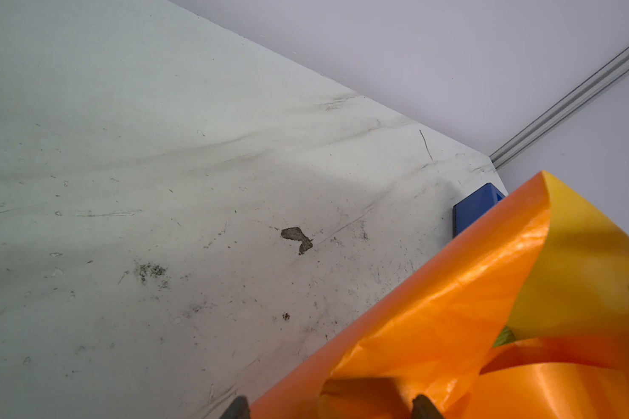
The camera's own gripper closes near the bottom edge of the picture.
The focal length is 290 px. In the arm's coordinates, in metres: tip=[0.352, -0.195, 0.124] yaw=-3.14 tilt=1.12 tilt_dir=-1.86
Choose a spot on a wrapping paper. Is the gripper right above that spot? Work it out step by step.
Wrapping paper: at (544, 401)
Where the gripper would land: (332, 413)
Offset right in the image ≈ 0.086 m
Offset up in the image ≈ 0.005 m
Image right, in the arm's axes = (cos(yaw), sin(yaw)) = (cos(-3.14), sin(-3.14)) = (-1.000, -0.002)
Image up, in the arm's axes = (-sin(yaw), cos(yaw)) = (0.002, -1.000)
Move = offset right × image right + offset up × image up = 0.086 × (-1.000, -0.002) + 0.005 × (0.002, -1.000) = (-0.086, -0.005) m
Goal = tip + move = (0.352, -0.195) + (-0.086, -0.005) = (0.266, -0.200) m
Distance to move = √((-0.086)² + (-0.005)²) = 0.086 m
Lined up (within 0.02 m)? 0.086 ≥ 0.02, so no
